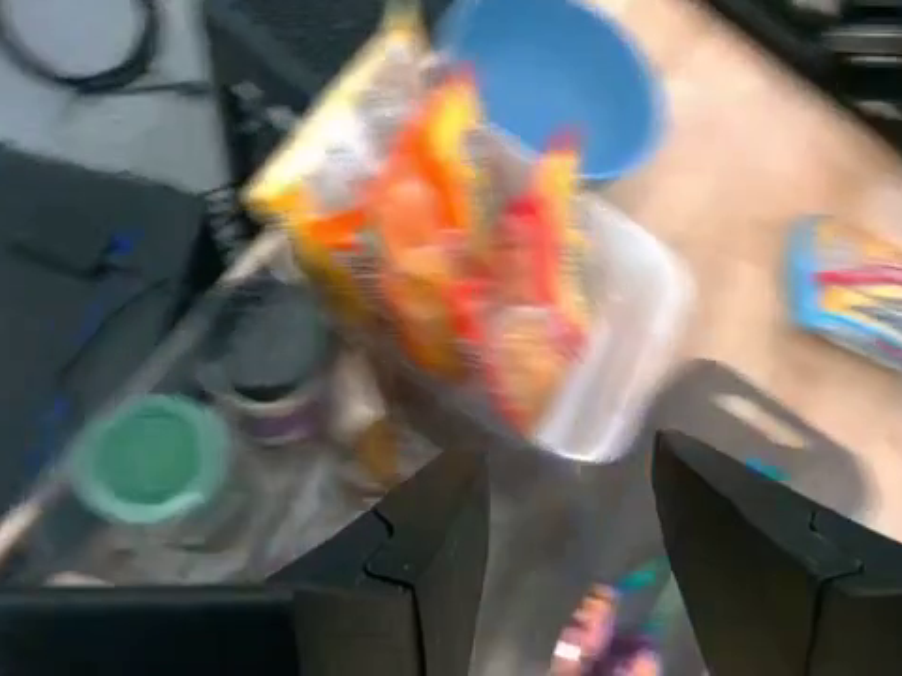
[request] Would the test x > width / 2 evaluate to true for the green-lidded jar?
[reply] no
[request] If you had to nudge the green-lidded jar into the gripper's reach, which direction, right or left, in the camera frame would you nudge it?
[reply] right
